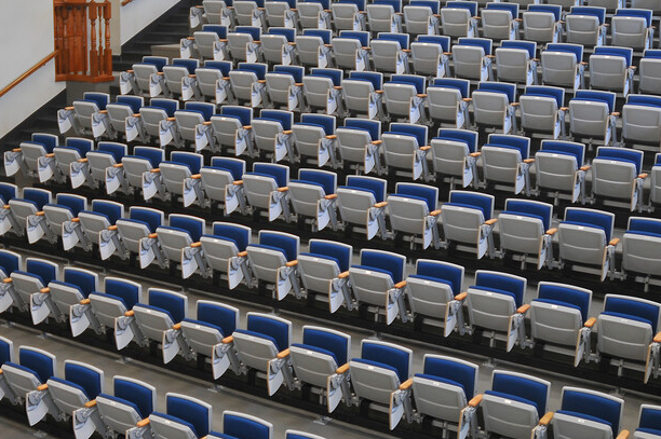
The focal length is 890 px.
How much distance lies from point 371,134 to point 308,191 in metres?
0.99

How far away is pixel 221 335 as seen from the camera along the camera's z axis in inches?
206

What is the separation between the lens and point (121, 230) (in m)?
6.37

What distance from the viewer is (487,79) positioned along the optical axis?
786 centimetres

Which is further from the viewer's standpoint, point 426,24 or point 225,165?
point 426,24

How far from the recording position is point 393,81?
787cm

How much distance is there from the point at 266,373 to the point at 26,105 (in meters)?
5.17

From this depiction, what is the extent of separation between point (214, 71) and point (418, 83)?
1940 mm

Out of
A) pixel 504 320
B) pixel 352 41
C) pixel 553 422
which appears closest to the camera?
pixel 553 422

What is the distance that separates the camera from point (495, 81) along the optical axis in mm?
7973

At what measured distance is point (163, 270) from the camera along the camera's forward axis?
6477 mm

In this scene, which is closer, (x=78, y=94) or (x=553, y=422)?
(x=553, y=422)

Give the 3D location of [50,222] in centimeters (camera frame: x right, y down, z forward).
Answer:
(-216, 2, 680)

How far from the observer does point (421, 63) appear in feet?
26.6

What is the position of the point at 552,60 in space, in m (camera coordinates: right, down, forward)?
(1.80, -1.29, 7.48)

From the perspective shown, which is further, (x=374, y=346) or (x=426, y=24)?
(x=426, y=24)

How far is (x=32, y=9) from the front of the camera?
909 cm

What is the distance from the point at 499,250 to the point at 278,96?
2.82 m

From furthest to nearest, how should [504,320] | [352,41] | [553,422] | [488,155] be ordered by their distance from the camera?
[352,41], [488,155], [504,320], [553,422]

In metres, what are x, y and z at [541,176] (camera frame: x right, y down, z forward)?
(1.47, -0.30, 6.35)

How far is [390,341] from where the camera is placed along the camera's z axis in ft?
18.5

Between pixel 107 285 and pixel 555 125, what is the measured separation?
3.51 m

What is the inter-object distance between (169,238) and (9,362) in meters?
1.45
